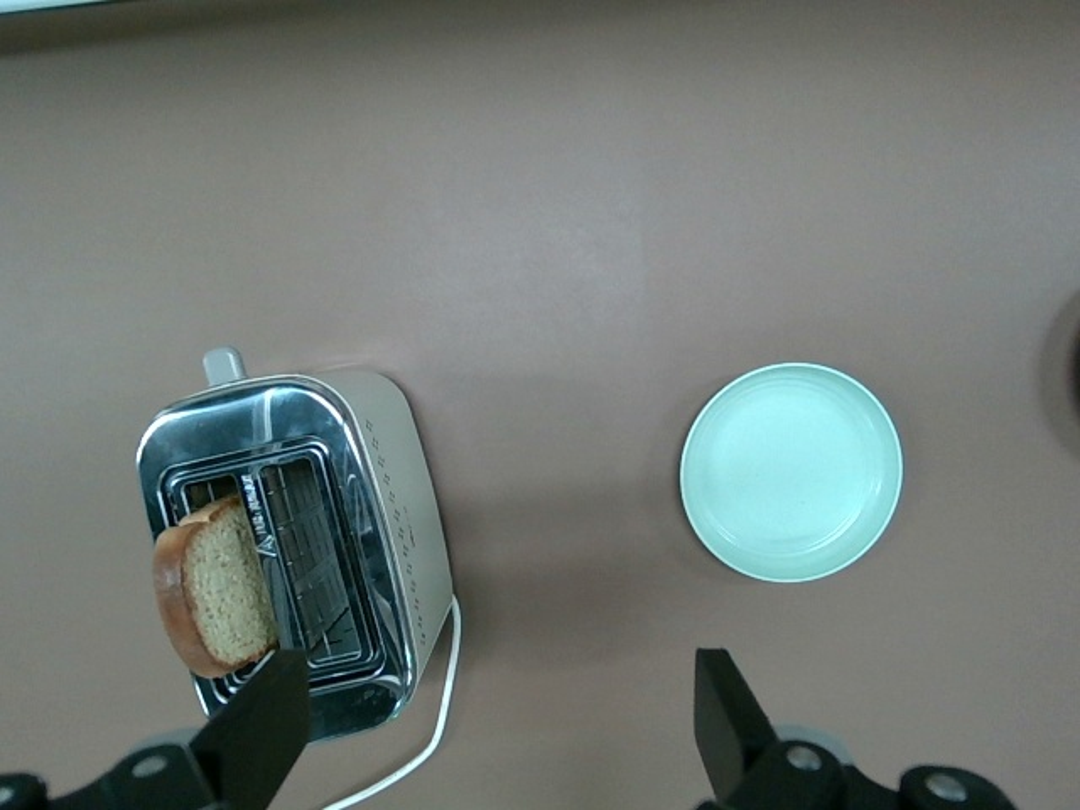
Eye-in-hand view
Q: check: width of the pale mint plate < 0.3 meters?
(a) Yes
(b) No
A: (a) Yes
